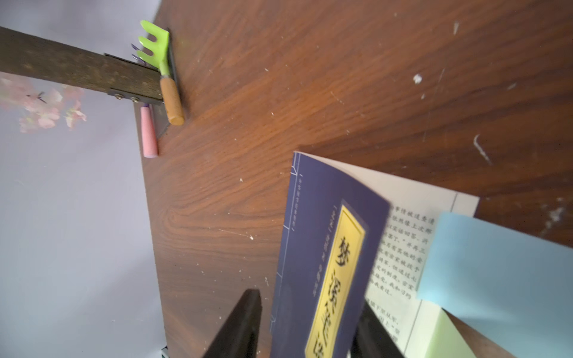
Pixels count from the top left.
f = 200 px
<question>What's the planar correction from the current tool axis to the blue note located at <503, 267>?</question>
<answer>I'd say 10.5 cm right and 0.6 cm up.</answer>
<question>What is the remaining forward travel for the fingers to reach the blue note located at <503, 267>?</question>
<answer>1.0 cm in the pointing direction.</answer>
